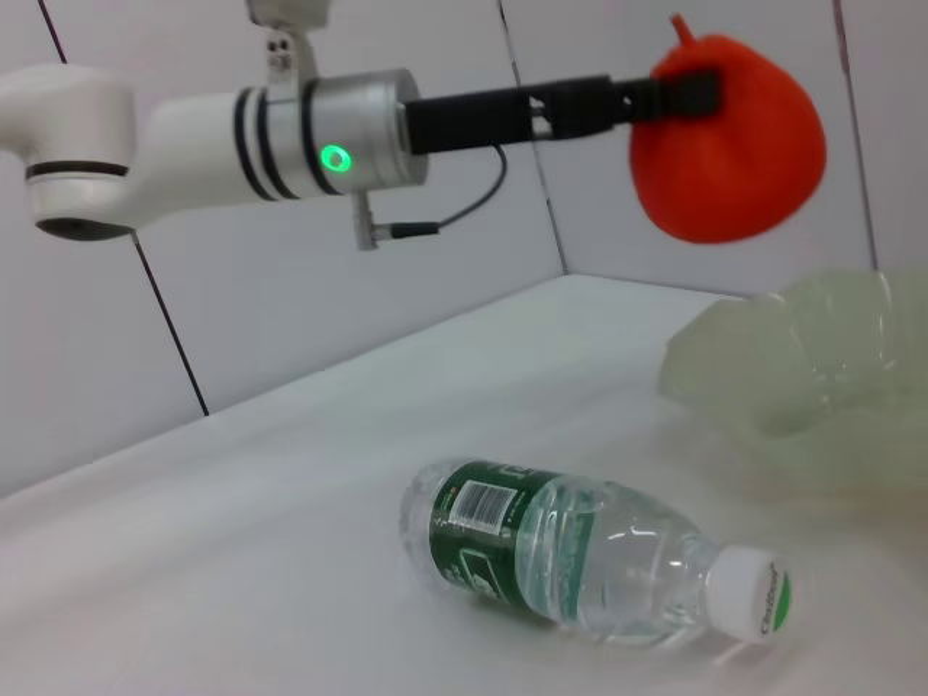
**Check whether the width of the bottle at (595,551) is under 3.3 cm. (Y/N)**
N.

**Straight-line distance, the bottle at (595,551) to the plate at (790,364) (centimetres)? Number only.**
23.0

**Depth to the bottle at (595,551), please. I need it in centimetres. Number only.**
34.3

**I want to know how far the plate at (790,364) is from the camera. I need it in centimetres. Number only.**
51.4

